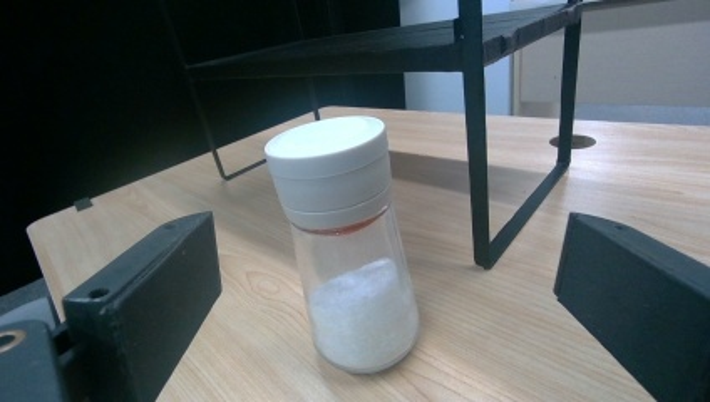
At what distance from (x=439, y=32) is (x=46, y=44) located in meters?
1.239

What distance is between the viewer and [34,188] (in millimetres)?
1084

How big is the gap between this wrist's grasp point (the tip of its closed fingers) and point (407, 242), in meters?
0.201

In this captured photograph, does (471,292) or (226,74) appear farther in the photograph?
(226,74)

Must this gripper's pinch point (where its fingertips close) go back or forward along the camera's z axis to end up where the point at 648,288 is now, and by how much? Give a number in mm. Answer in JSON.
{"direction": "back", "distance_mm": 46}

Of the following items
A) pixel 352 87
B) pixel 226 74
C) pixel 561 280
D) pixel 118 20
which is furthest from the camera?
pixel 352 87

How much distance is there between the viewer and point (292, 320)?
250 mm

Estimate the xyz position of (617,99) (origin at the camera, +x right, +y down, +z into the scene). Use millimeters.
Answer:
(951, -371, 1300)

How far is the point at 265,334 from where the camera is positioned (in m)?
0.243

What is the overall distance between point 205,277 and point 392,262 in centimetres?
10.9

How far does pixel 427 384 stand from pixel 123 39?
1.366 metres

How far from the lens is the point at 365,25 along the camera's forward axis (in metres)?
1.525

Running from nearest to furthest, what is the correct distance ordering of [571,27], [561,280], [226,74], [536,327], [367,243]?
[561,280]
[367,243]
[536,327]
[571,27]
[226,74]

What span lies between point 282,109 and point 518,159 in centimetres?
119.2

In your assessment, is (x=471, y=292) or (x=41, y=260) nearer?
(x=471, y=292)

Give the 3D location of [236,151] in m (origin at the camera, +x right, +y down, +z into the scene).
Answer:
(-0.199, -0.087, 0.621)

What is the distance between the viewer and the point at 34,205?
1.095 metres

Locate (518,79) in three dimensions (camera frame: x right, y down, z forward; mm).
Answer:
(677, -505, 1485)

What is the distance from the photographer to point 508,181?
0.370 meters

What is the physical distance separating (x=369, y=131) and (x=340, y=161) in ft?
0.073

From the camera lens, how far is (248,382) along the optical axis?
21.2 centimetres

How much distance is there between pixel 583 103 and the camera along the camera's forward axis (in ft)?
4.509

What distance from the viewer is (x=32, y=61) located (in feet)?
3.316

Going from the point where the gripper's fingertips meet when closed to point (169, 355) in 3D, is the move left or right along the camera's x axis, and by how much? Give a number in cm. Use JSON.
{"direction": "left", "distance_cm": 4.5}

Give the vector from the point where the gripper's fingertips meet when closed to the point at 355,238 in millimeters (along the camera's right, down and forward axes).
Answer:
(-8, 8, 52)

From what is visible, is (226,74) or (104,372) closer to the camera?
(104,372)

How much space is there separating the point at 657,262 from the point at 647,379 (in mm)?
23
